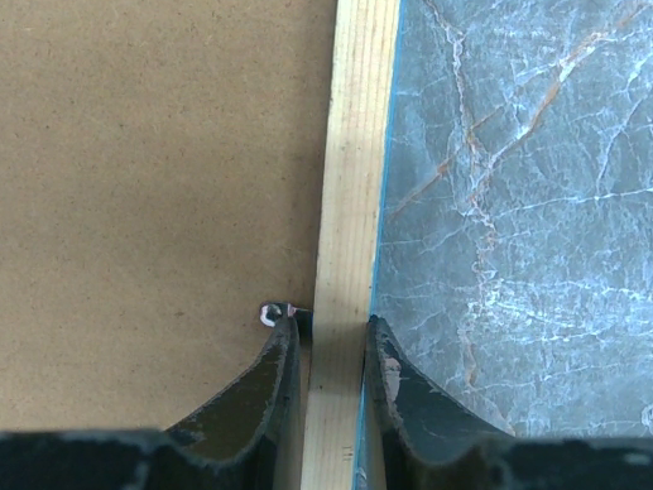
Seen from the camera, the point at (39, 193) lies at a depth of 15 cm.
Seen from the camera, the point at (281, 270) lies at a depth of 15 cm.
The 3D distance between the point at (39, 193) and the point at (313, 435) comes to 10 cm.
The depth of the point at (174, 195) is 15 cm.
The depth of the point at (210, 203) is 15 cm.
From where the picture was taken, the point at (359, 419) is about 14 cm away.
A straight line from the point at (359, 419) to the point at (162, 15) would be 12 cm long.
